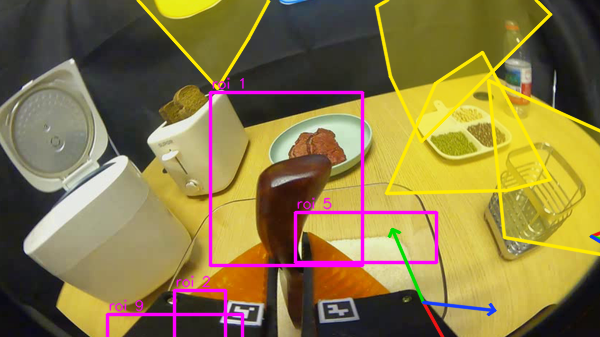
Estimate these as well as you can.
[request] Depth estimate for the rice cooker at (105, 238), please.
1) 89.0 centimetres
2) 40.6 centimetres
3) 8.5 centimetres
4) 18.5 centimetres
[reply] 4) 18.5 centimetres
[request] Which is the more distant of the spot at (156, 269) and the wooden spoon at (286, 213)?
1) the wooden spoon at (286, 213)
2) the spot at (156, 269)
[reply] 2) the spot at (156, 269)
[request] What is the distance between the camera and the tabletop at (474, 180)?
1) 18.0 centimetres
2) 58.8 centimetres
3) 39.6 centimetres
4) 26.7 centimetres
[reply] 4) 26.7 centimetres
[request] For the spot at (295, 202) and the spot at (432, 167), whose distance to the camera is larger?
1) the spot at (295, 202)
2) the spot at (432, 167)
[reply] 2) the spot at (432, 167)
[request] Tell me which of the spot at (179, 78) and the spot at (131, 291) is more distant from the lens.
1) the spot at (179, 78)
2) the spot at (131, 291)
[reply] 1) the spot at (179, 78)
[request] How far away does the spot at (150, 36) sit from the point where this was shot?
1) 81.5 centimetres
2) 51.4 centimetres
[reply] 2) 51.4 centimetres
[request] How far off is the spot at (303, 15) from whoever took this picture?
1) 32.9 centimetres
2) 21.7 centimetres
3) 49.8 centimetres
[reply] 3) 49.8 centimetres
